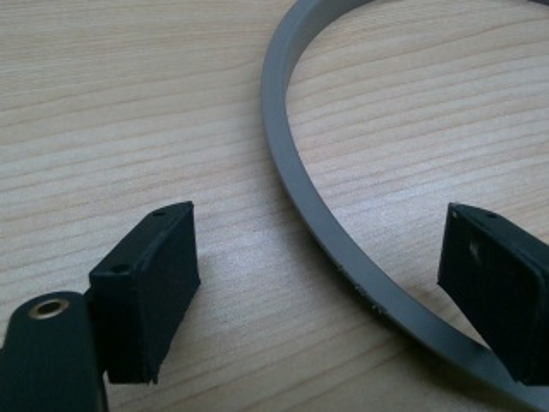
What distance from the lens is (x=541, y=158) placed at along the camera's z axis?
134mm

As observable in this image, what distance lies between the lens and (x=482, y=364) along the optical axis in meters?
0.07

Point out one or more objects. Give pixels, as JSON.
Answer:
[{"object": "ring", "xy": [307, 206]}]

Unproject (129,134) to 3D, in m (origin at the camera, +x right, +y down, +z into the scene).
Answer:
(-0.051, -0.025, 0.131)

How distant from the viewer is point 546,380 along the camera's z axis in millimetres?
62

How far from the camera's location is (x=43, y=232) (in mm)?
110

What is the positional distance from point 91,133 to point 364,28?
0.412 feet

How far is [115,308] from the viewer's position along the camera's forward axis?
0.06 metres

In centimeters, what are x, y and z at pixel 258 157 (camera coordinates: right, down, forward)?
(-0.5, -1.7, 12.8)

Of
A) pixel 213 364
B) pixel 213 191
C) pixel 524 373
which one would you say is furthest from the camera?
pixel 213 191

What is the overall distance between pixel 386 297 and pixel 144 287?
55 mm

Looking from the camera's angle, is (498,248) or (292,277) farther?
(292,277)

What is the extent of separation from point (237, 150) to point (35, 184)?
0.214ft

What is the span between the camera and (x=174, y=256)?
79 millimetres

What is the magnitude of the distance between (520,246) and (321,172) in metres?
0.07

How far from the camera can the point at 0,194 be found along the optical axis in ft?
0.38

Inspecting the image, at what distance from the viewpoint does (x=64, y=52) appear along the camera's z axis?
0.496 ft

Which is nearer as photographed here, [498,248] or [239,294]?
[498,248]
